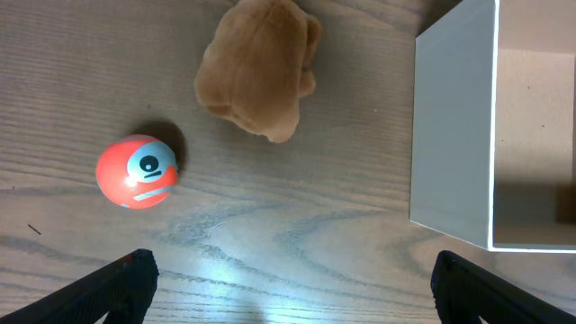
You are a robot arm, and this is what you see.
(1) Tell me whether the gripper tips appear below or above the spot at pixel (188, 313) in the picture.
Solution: Above
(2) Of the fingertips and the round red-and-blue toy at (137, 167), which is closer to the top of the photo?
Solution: The round red-and-blue toy at (137, 167)
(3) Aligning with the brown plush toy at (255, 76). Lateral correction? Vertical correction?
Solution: Left by 2.5 centimeters; up by 3.6 centimeters
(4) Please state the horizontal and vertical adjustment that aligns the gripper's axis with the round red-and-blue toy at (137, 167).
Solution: Left by 11.2 centimeters; down by 2.4 centimeters
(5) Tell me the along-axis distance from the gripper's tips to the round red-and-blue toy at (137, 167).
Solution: 11.7 centimeters
